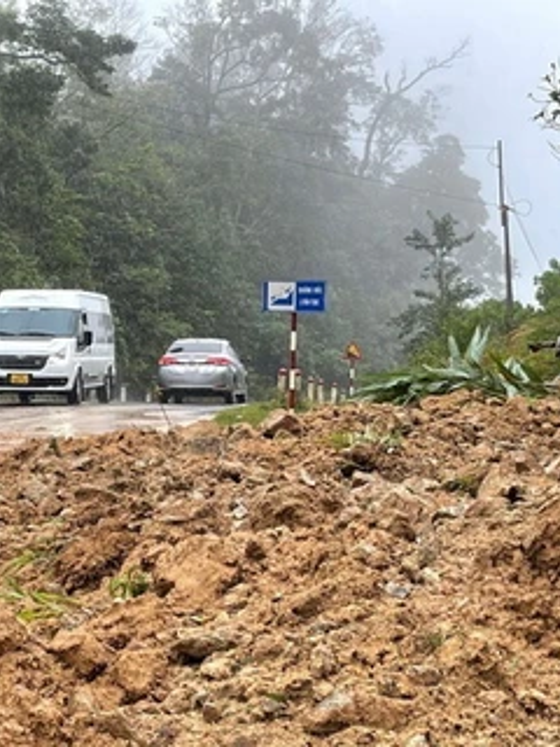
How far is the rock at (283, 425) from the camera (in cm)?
800.8
